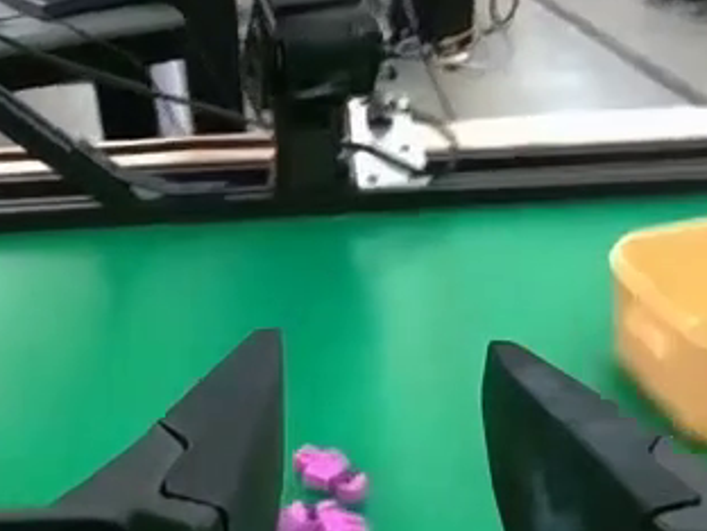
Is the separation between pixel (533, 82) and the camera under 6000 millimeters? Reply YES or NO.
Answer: YES
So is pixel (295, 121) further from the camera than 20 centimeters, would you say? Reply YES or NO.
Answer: YES
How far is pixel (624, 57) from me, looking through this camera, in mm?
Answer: 3288 millimeters
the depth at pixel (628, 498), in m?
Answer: 0.066 meters
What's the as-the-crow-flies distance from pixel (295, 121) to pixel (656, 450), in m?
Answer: 0.462 meters
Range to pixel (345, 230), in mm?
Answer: 514 millimeters
